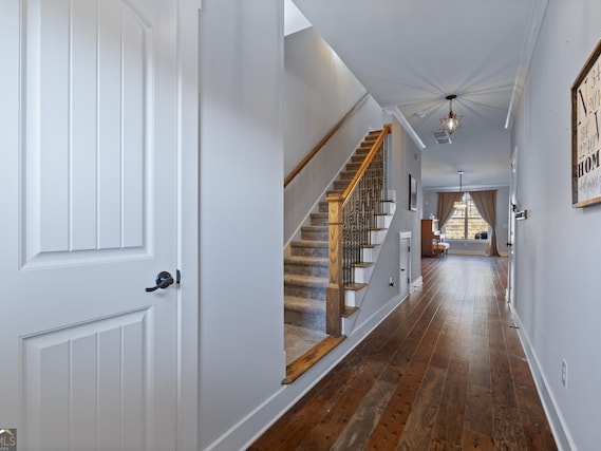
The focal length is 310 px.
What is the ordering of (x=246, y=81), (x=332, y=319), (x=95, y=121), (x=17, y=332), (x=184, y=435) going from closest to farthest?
(x=17, y=332) → (x=95, y=121) → (x=184, y=435) → (x=246, y=81) → (x=332, y=319)

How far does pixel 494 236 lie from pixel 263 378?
40.4ft

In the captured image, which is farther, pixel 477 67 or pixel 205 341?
pixel 477 67

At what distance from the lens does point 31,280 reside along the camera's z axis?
2.73ft

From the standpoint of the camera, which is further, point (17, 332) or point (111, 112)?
point (111, 112)

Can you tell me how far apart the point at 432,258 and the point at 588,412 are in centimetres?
981

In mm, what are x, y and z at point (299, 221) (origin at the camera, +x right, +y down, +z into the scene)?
(-21, -56, 4097)

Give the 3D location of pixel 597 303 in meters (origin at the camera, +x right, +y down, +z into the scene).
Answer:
(1.15, 0.30, 1.26)

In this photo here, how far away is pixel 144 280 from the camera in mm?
1111

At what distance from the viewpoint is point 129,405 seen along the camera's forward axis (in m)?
1.07

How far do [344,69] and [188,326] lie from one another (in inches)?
219

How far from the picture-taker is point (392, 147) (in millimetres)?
4159

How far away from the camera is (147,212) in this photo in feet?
3.68

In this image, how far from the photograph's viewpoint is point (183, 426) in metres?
1.24

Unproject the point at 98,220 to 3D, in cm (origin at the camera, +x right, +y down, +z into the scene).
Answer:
(-66, -2, 99)

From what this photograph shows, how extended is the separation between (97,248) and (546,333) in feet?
8.45

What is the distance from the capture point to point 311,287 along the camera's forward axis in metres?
3.02

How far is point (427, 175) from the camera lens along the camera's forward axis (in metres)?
10.2

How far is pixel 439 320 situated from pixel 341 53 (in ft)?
10.0

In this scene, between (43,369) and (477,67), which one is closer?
(43,369)

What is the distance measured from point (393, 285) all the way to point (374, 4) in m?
3.07

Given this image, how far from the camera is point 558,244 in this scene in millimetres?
1839

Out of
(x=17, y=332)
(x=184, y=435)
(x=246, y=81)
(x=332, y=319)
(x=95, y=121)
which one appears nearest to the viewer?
(x=17, y=332)
